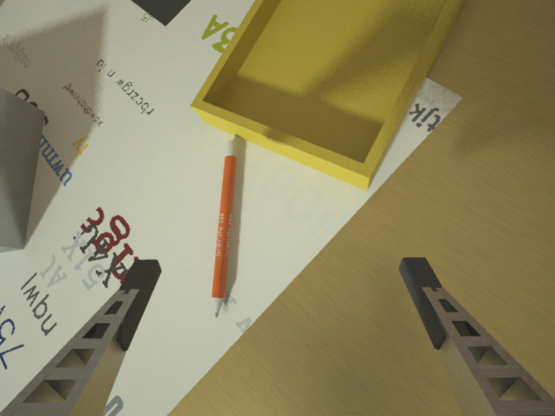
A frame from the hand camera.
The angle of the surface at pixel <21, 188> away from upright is 0°.
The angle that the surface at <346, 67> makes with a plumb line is 90°.
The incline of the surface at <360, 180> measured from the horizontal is 90°.
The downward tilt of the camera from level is 70°.
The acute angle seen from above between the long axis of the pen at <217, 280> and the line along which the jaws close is 87°.
